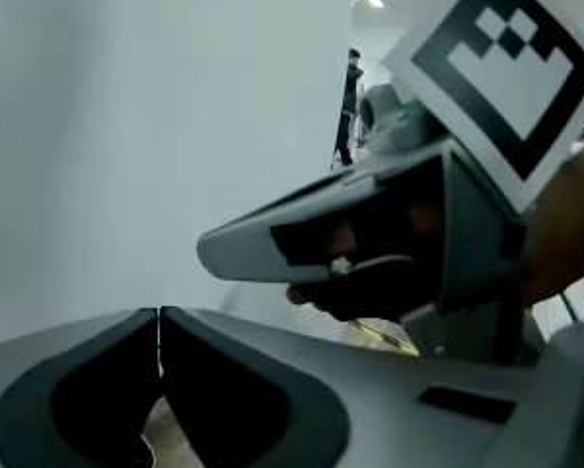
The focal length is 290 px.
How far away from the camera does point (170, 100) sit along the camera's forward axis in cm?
38.4

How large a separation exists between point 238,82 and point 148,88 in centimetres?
21.3

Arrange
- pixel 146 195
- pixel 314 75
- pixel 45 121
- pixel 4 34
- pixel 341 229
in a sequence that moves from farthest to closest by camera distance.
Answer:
pixel 314 75
pixel 146 195
pixel 45 121
pixel 4 34
pixel 341 229

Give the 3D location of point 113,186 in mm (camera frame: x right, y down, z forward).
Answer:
(-242, -62, 352)

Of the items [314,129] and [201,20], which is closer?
[201,20]

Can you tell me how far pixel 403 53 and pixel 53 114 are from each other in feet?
1.13

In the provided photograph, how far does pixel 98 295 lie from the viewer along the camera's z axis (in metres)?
0.40

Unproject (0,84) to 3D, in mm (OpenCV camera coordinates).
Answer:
(-281, -147, 169)

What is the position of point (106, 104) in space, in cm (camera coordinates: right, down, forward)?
(-22.4, -16.3, 29.2)

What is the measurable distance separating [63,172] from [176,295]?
375 millimetres

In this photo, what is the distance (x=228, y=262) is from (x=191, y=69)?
0.40 meters

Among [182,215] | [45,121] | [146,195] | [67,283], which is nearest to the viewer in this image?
[45,121]

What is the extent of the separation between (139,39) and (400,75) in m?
0.37

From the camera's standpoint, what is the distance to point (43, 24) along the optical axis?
0.596 feet

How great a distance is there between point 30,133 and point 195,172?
29.8 cm

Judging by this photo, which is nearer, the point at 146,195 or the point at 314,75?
the point at 146,195

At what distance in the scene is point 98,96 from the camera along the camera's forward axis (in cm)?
27.9

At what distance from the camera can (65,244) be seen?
316 mm

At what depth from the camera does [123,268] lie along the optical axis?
43.0cm

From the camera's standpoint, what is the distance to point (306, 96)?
780 millimetres

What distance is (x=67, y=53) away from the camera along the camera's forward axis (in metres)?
0.22

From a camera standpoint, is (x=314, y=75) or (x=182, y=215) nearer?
(x=182, y=215)

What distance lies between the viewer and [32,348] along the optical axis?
6.0 cm
